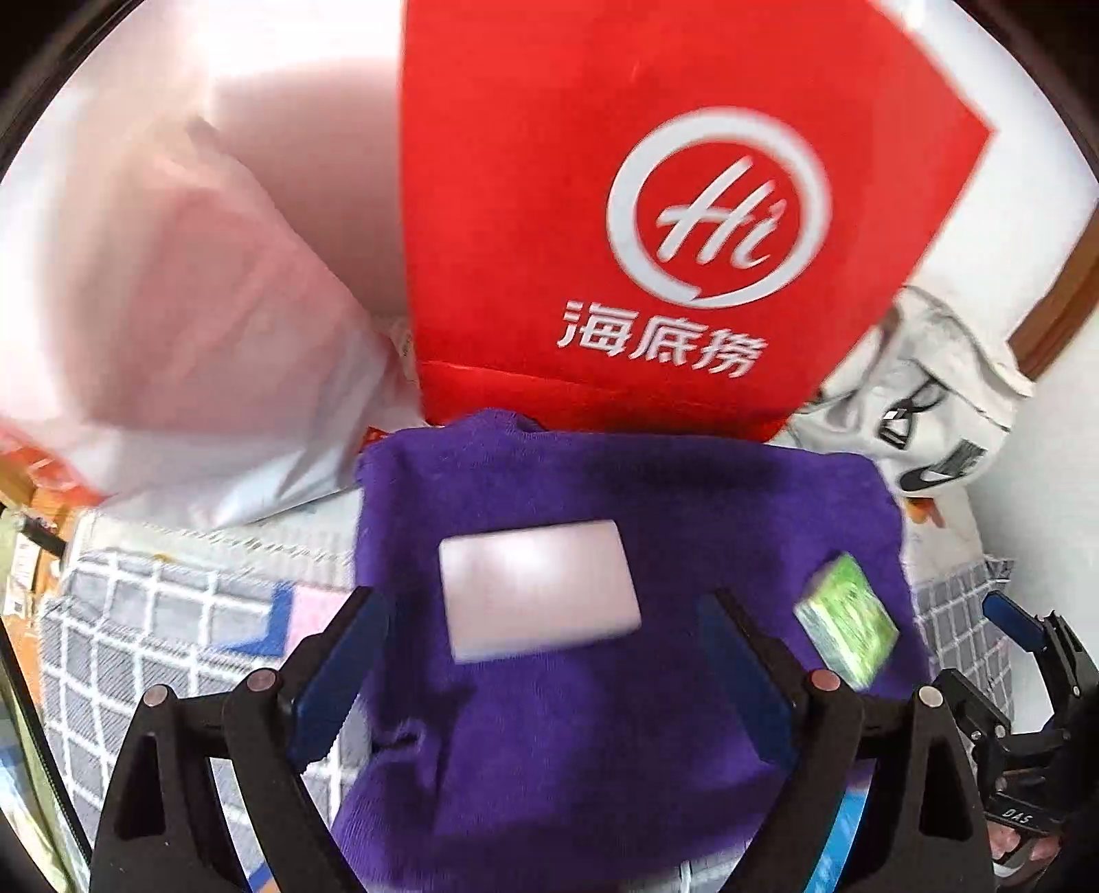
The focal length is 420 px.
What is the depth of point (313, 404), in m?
0.163
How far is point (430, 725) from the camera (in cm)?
15.3
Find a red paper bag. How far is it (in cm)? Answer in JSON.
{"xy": [653, 205], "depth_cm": 11.8}
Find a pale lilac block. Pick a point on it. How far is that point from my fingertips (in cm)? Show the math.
Where the fingertips would meet: at (542, 587), depth ≈ 13.1 cm
Pale lilac block: at (540, 597), depth ≈ 16.7 cm
Forward = object depth - fingertip depth = 16.7 - 13.1 = 3.6 cm
Right of the fingertips ≈ -0.1 cm
Down from the fingertips ≈ 1.4 cm
Distance = √(forward² + right² + down²) = √(3.6² + (-0.1)² + 1.4²) = 3.9 cm
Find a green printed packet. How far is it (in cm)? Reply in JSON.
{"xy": [848, 622], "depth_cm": 19.4}
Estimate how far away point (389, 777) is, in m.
0.122
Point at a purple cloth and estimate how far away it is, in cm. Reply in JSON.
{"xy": [584, 687], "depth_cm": 18.1}
